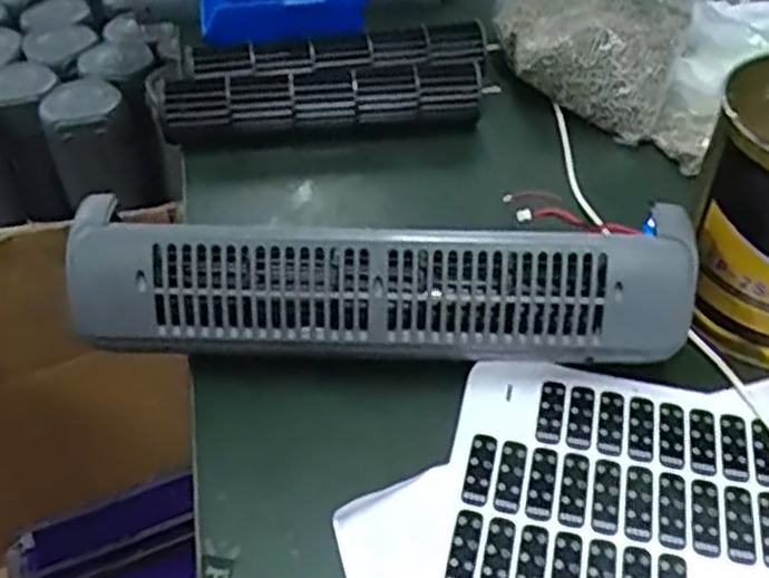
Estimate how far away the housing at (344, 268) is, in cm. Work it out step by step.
Edges: (66, 272), (697, 284)
Physical size ≈ 32.5 cm
Apparent size = √((697 - 66)² + (284 - 272)²) = 631 px
Focal length ≈ 810 px
Distance = focal length × physical size / apparent size = 810 × 32.5 / 631 = 41.7 cm
